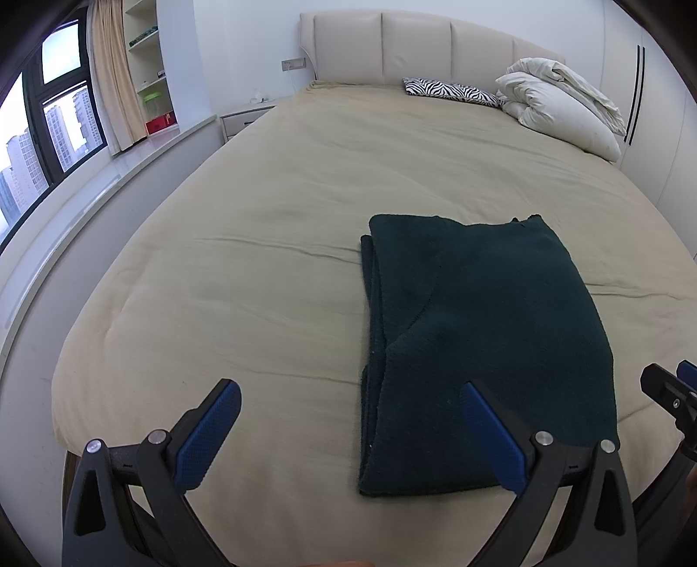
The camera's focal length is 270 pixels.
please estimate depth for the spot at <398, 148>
48.2 cm

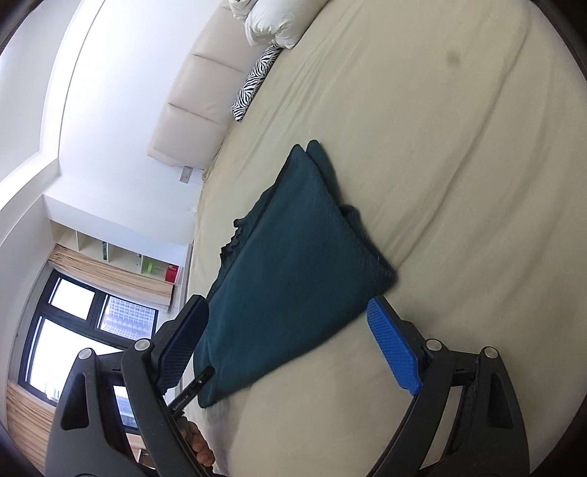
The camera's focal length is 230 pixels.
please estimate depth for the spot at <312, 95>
41.1 cm

